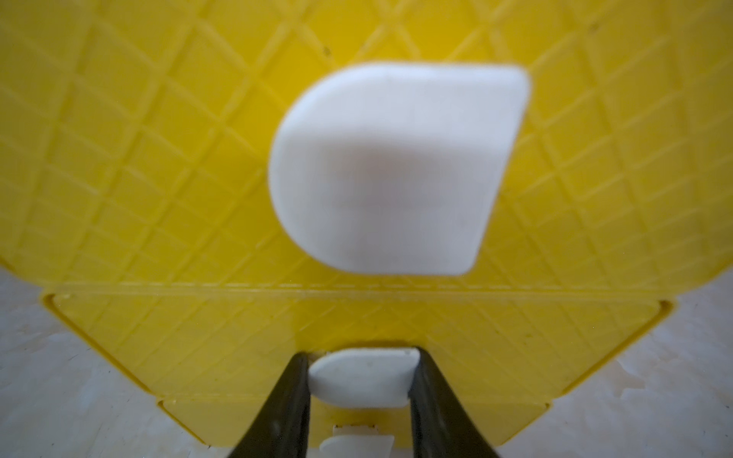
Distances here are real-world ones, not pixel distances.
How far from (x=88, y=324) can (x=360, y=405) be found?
3.76 inches

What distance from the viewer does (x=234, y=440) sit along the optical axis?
15.1 cm

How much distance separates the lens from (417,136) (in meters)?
0.04

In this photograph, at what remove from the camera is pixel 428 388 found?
7.7cm

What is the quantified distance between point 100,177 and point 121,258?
0.076 feet

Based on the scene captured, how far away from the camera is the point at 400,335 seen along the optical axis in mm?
86

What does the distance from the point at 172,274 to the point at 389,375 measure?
7.3 centimetres

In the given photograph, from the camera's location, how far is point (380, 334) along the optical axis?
0.09 m

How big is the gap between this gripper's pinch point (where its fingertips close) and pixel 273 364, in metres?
0.03

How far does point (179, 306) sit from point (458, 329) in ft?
0.29

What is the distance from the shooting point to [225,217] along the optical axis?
0.196ft

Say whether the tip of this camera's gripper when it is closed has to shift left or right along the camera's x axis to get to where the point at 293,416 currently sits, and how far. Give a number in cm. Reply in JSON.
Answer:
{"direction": "left", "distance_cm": 1.9}

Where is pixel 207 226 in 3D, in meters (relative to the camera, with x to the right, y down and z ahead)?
(-0.036, 0.001, 0.061)

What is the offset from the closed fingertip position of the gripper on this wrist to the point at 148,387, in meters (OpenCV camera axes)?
(-0.090, 0.016, 0.015)

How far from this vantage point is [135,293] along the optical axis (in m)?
0.07

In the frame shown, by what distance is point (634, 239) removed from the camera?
0.205 feet

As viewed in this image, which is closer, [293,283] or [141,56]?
[141,56]

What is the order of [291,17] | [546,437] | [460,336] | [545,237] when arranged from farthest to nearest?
1. [546,437]
2. [460,336]
3. [545,237]
4. [291,17]

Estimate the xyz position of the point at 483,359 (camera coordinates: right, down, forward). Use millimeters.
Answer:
(46, 48, 94)

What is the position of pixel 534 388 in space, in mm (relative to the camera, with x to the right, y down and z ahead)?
(73, 65, 106)

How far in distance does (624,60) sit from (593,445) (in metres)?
0.24

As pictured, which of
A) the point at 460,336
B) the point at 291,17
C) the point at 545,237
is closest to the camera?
the point at 291,17

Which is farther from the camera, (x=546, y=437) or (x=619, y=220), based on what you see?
(x=546, y=437)

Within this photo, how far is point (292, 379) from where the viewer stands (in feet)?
0.26

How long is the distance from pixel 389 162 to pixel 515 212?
3.4cm

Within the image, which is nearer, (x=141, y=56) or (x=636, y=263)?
(x=141, y=56)

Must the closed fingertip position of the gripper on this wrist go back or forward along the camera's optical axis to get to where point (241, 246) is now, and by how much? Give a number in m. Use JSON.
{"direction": "back", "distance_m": 0.030}
